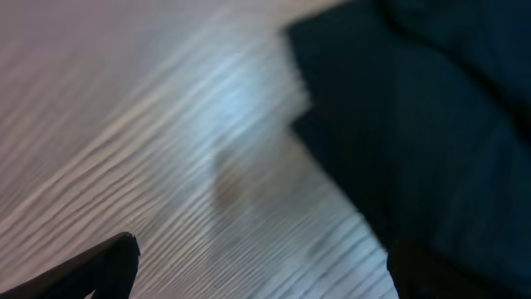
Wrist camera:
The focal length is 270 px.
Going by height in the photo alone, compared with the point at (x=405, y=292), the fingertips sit higher.
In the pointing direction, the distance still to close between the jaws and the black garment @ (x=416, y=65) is 11.2 cm.
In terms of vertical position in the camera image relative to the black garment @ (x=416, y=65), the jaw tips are further down.
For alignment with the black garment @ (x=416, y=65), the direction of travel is right.
